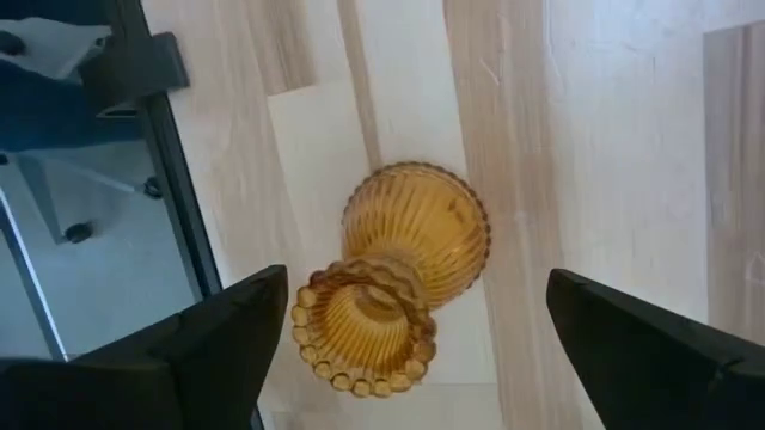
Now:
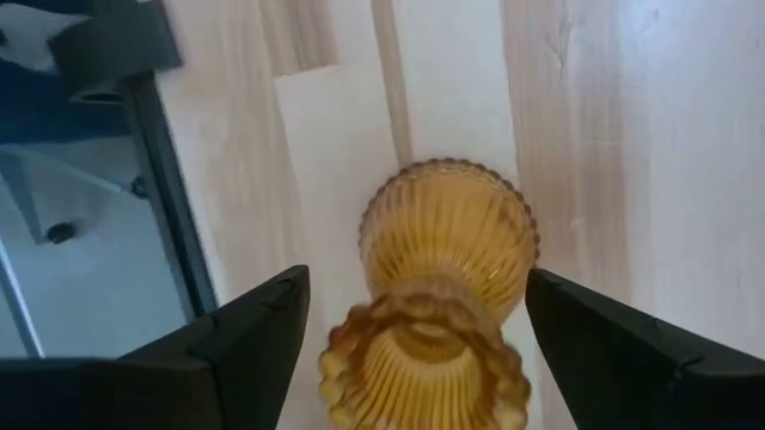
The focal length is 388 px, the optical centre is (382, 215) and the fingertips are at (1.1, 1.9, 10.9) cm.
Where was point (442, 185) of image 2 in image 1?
[404, 184]
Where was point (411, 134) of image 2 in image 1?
[380, 142]
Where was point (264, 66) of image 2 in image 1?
[258, 87]
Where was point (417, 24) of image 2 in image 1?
[381, 51]
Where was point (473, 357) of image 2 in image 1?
[406, 321]
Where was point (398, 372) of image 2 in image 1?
[352, 322]
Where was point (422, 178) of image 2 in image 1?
[388, 179]
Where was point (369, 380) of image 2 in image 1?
[331, 327]
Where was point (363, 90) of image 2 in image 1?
[339, 105]
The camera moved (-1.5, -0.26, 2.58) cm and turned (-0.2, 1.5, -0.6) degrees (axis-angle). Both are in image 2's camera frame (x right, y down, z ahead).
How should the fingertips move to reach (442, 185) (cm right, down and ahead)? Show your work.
Same point in image 1: (404, 184)
Lens distortion: small
Without the rotation = (404, 184) rotated by (0.2, -1.5, 0.6) degrees = (394, 183)
Shift in x = 394 - 442 = -48 px
Pixels from centre = 394 - 382 = 12 px
Depth = (focal length * move right - pixels from centre * move ahead) / shift = (388 * (-1.5) - 12 * 2.58) / (-48) = (-582 - 30.96) / (-48) = -612.96 / (-48) = 12.8 cm
Right of the camera = (x - centre x) * depth / focal length = (442 - 382) * 12.8 / 388 = 2.0 cm
Down from the camera = (y - centre y) * depth / focal length = (185 - 215) * 12.8 / 388 = -1.0 cm
From the fingertips = (right, down, depth) - fingertips = (2.0, -1.0, 12.8) - (1.1, 1.9, 10.9) = (0.9, -2.9, 1.9) cm
Between the fingers? no
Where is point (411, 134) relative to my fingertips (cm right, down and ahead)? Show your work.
Same point in image 1: (380, 142)
Lens distortion: small
Without the rotation = (380, 142) rotated by (0.2, -1.5, 0.6) degrees = (371, 140)
Shift in x = 371 - 411 = -40 px
Pixels from centre = 371 - 382 = -11 px
Depth = (focal length * move right - pixels from centre * move ahead) / shift = (388 * (-1.5) - (-11) * 2.58) / (-40) = (-582 - (-28.38)) / (-40) = -553.62 / (-40) = 13.8 cm
Right of the camera = (x - centre x) * depth / focal length = (411 - 382) * 13.8 / 388 = 1.0 cm
Down from the camera = (y - centre y) * depth / focal length = (134 - 215) * 13.8 / 388 = -2.9 cm
From the fingertips = (right, down, depth) - fingertips = (1.0, -2.9, 13.8) - (1.1, 1.9, 10.9) = (-0.1, -4.8, 2.9) cm
Between the fingers? no
